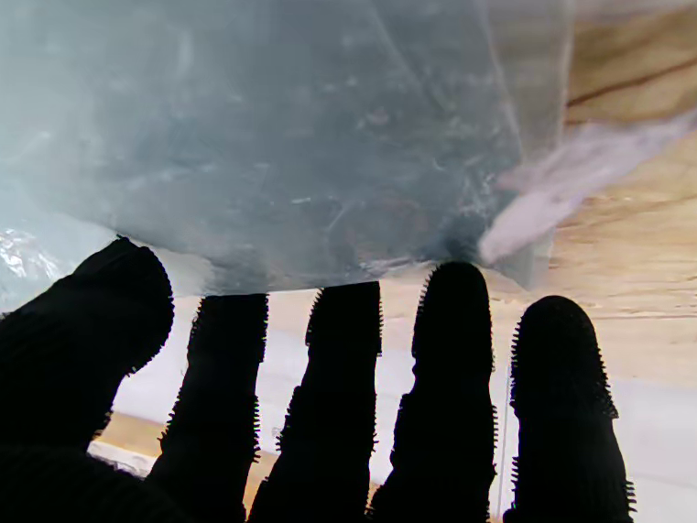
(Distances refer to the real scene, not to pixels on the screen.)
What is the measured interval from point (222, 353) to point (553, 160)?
0.270ft

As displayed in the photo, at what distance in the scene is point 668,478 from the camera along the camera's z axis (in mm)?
352

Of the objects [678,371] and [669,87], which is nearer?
[669,87]

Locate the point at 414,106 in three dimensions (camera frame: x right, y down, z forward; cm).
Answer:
(0.9, -2.1, 7.1)

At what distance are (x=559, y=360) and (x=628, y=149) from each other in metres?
0.047

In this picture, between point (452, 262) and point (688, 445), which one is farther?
point (688, 445)

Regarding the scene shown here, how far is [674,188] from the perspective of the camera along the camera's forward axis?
0.283 feet

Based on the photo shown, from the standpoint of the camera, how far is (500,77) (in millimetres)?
64

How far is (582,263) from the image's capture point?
13.2cm

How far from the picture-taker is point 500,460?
395mm

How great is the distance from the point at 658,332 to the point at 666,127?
14.9 centimetres

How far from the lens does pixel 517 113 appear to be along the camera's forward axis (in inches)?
2.79

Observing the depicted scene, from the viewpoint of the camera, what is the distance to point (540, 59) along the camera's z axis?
0.060 m

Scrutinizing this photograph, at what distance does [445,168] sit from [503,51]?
2.7 centimetres

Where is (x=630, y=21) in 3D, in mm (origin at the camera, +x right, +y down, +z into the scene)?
(28, -24, 54)

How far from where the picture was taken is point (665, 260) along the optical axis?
0.394ft

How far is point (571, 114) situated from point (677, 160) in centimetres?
2.0

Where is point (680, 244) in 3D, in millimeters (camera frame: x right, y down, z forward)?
(67, -4, 109)

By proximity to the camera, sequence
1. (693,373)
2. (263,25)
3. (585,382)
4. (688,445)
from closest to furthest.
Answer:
(263,25) < (585,382) < (693,373) < (688,445)

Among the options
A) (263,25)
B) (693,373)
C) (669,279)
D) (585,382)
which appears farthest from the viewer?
(693,373)

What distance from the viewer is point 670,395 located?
0.363 metres

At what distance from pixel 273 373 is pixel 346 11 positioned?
48.8 centimetres

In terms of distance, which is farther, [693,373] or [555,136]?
[693,373]
